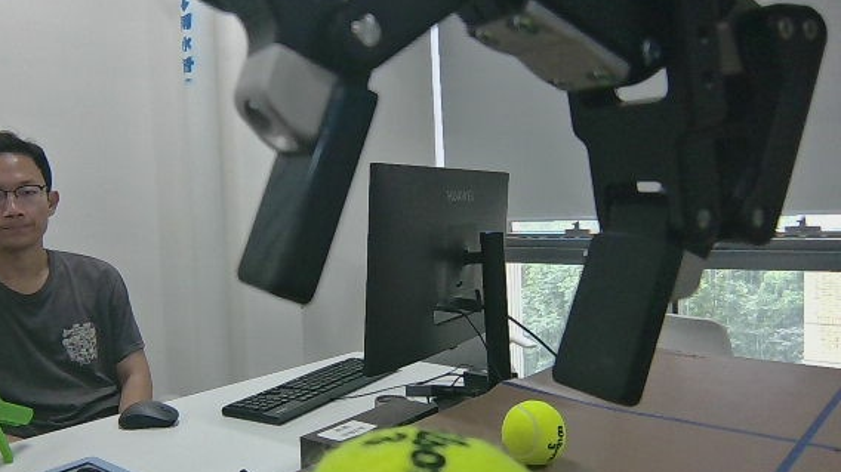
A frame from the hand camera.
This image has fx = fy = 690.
What does the tennis ball near (533, 425) measure across?
Answer: 65 millimeters
